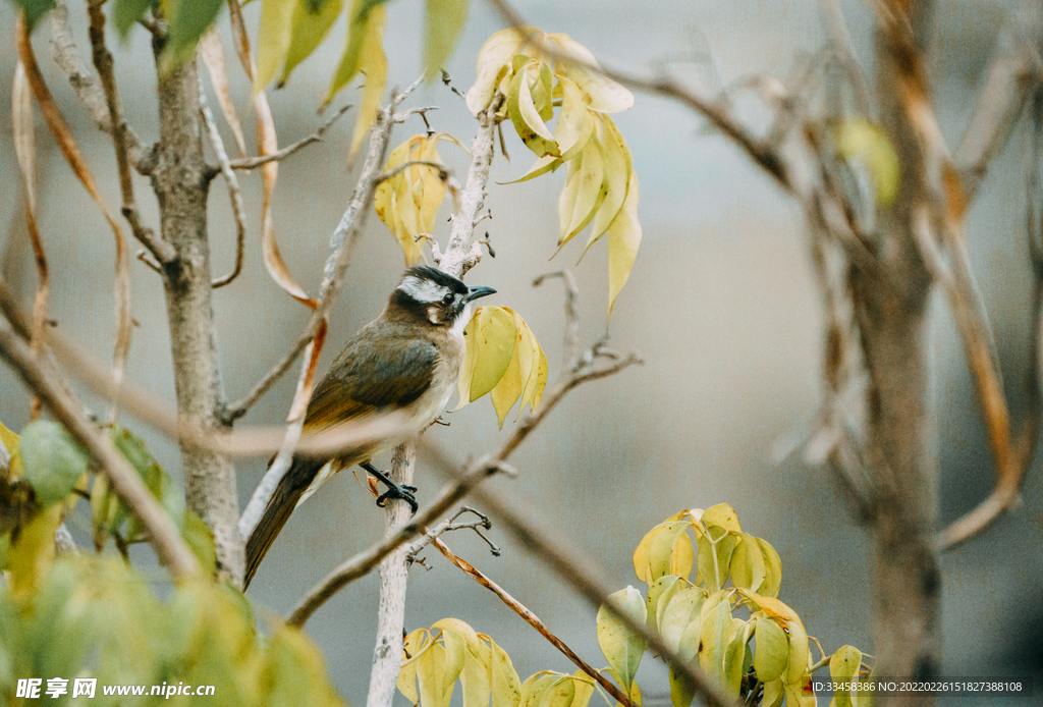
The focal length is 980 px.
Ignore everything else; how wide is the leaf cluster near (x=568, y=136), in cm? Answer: I'd estimate 7.3 cm.
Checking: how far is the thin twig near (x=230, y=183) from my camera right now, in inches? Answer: Looks like 16.4 in.
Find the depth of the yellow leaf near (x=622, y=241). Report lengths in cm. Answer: Roughly 51.6 cm from the viewpoint.
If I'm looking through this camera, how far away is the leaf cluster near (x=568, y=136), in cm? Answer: Somewhere near 48.6 cm.
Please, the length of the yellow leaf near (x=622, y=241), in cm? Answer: close to 7.4 cm
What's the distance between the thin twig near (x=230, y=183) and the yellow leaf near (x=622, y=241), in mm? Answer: Around 204 mm, point to point.
